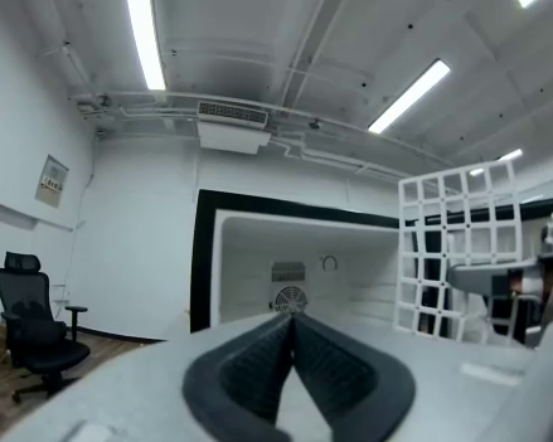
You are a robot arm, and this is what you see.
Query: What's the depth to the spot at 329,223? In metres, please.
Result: Estimated at 0.268 metres.
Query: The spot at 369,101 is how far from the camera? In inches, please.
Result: Its depth is about 98.0 inches.
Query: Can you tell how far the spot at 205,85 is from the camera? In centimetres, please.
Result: Estimated at 216.5 centimetres.
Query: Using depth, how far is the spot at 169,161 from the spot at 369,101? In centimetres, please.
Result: Close to 321.4 centimetres.
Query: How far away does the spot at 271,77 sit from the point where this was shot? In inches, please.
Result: It's roughly 82.6 inches from the lens.
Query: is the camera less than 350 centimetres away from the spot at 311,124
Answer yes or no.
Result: Yes
